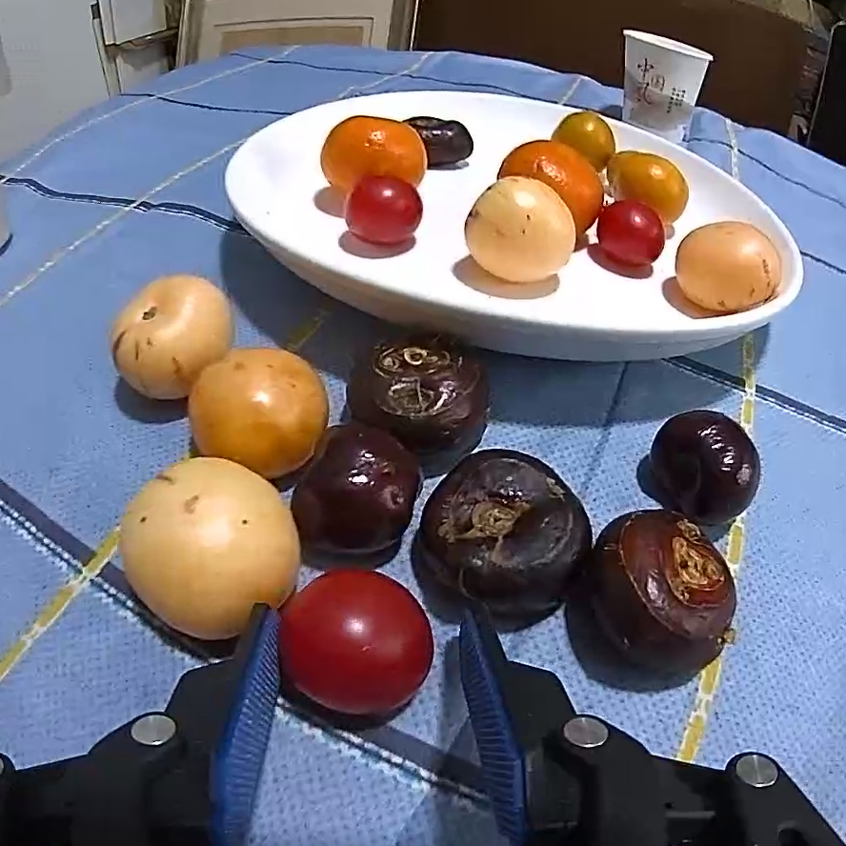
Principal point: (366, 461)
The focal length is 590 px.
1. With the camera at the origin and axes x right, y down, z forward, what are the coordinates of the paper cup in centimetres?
21.8, -29.3, 33.0
